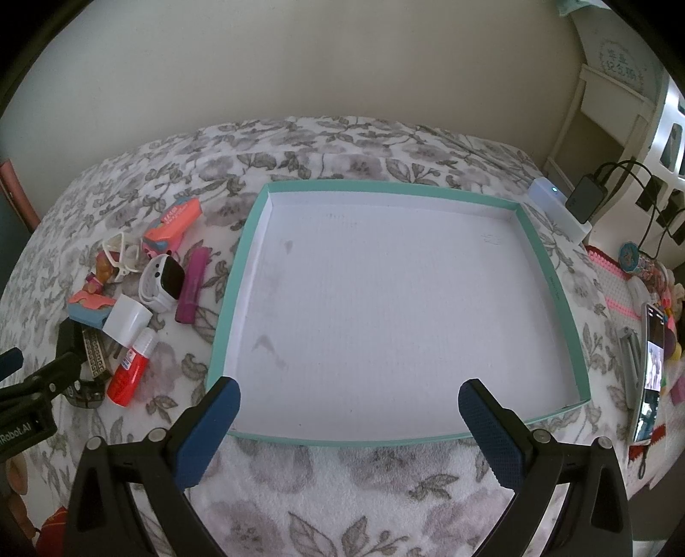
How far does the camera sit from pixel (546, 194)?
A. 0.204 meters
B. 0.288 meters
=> B
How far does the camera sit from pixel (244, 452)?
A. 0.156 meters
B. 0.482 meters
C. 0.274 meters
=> A
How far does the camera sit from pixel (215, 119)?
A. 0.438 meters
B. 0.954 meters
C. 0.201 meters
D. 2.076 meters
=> A
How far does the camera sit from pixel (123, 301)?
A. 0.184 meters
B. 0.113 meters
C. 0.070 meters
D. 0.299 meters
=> A
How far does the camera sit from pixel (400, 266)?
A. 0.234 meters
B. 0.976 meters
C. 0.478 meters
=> A
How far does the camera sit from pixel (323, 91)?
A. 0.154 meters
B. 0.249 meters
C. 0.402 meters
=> C
